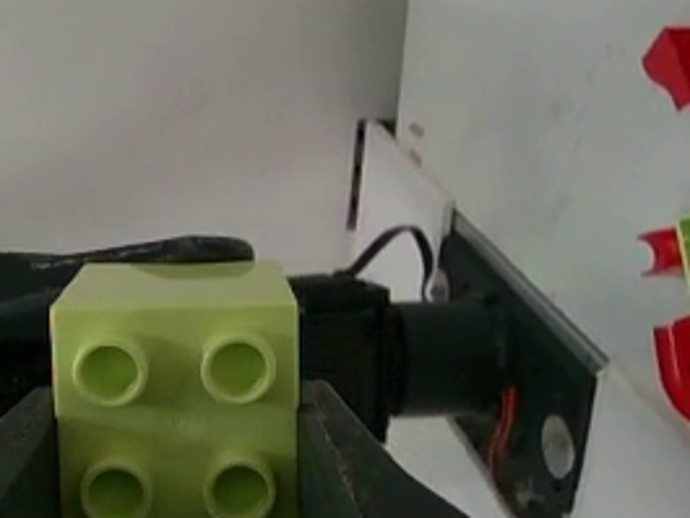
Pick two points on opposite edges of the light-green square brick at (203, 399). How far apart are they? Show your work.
Real size ≈ 3.1 cm
Edges: (55, 404), (297, 396)
Size in the image = √((297 − 55)² + (404 − 396)²) = 242 px
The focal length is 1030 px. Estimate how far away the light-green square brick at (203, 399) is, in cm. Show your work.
Depth = focal length × real size / size in the image = 1030 × 3.1 / 242 = 13.2 cm
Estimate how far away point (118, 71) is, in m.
0.772
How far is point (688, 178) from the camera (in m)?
0.379
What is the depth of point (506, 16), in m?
0.544
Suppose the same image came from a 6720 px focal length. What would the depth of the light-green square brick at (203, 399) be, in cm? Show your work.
Depth = focal length × real size / size in the image = 6720 × 3.1 / 242 = 86.1 cm
